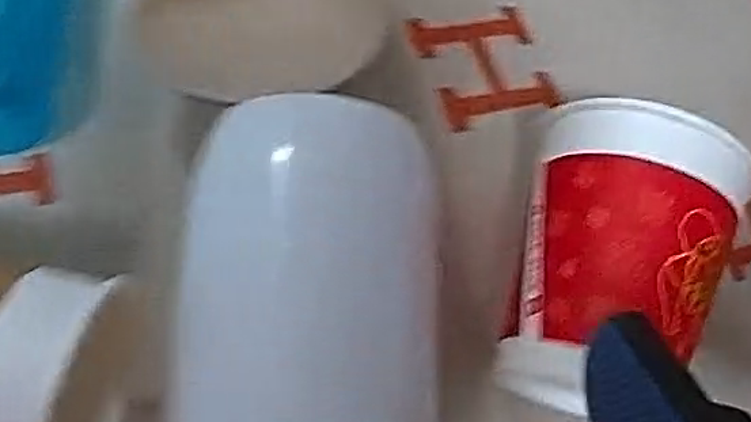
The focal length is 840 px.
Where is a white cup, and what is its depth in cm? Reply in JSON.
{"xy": [306, 292], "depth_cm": 18.0}
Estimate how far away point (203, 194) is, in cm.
20.4
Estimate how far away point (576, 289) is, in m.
0.197
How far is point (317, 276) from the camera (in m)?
0.182
